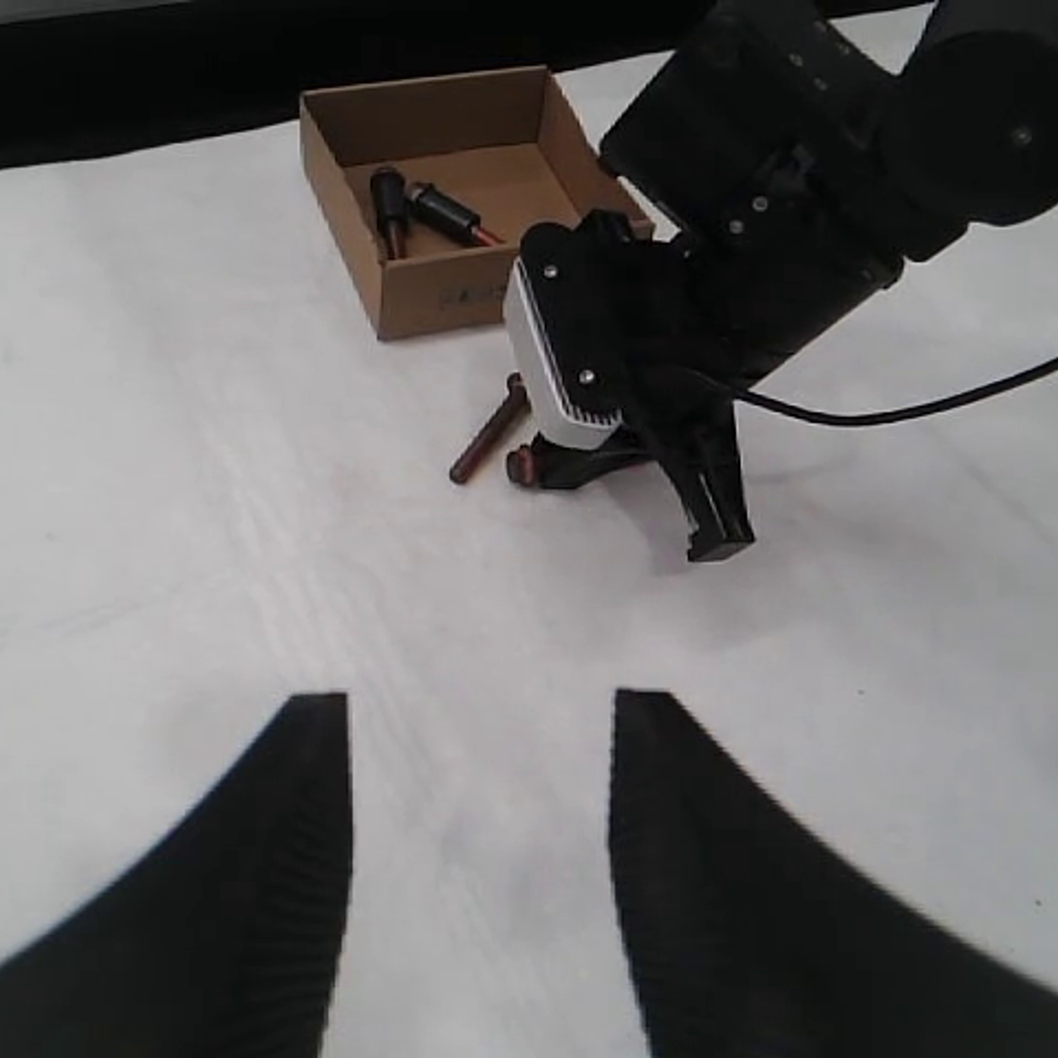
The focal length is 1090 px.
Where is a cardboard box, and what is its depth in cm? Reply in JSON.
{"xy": [426, 296], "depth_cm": 52.4}
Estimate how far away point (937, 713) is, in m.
0.450
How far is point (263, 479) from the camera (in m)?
0.484
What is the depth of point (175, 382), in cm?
51.0
